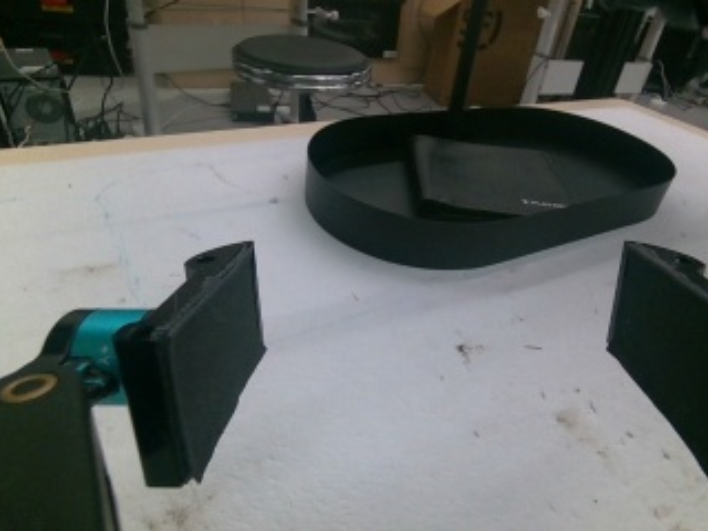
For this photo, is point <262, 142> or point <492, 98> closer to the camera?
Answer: The nearer one is point <262, 142>.
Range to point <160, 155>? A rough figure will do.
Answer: 34 centimetres or so.
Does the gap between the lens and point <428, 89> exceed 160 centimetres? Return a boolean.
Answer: True
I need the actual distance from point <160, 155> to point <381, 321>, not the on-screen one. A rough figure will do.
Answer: Roughly 22 centimetres.
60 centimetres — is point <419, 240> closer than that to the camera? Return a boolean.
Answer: True
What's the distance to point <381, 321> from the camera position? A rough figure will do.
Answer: Somewhere near 22 centimetres.
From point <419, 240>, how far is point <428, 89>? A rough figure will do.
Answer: Looks like 270 centimetres.
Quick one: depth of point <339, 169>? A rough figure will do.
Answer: About 34 centimetres from the camera.
